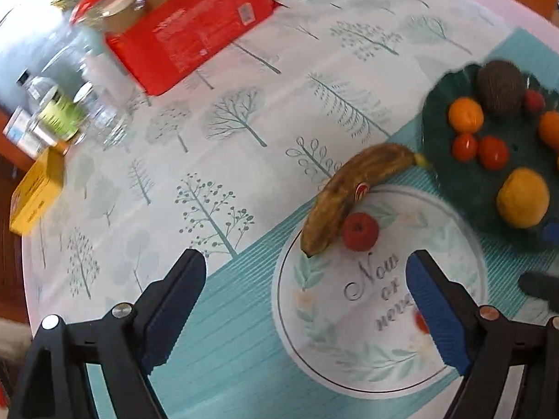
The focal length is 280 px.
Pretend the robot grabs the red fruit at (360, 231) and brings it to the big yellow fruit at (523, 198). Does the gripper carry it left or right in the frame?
Right.

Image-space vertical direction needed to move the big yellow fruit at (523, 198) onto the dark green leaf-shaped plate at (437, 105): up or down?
Up.

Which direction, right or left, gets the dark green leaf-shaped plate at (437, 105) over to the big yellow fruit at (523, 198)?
Right.

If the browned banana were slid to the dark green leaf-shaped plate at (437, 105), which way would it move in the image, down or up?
Up.

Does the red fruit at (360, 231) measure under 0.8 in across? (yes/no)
No.

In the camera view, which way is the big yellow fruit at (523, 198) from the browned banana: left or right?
Right.

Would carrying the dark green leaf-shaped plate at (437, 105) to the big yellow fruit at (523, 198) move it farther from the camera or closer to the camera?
Closer.

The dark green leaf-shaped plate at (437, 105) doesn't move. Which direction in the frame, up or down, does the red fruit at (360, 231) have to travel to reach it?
Up.

